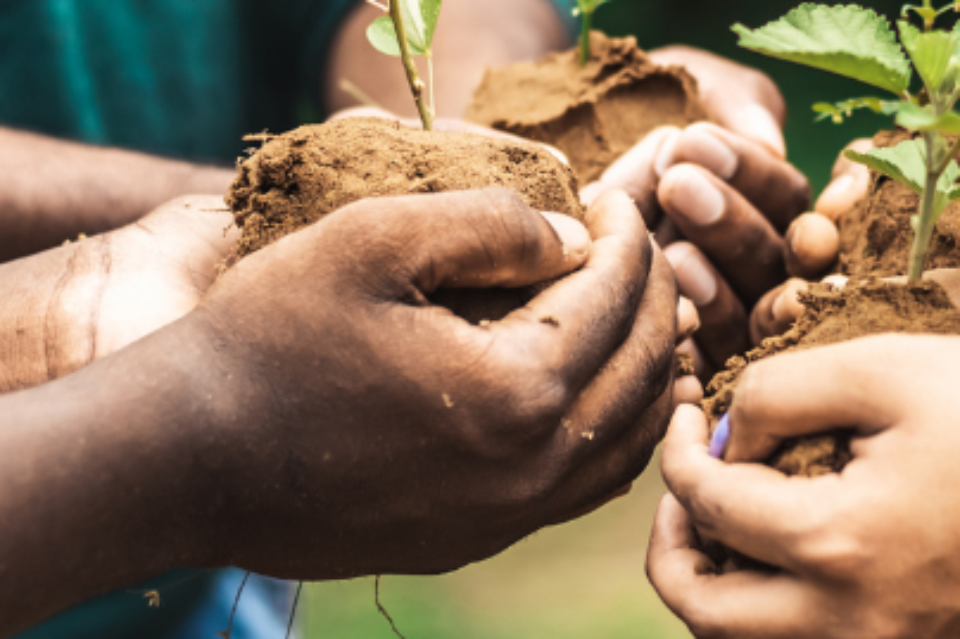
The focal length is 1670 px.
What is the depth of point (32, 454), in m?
0.405
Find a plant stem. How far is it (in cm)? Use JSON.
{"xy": [398, 10], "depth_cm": 51.7}
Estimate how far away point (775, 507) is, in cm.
43.5
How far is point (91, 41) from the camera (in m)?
0.721
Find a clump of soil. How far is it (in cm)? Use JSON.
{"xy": [379, 172], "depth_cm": 49.1}
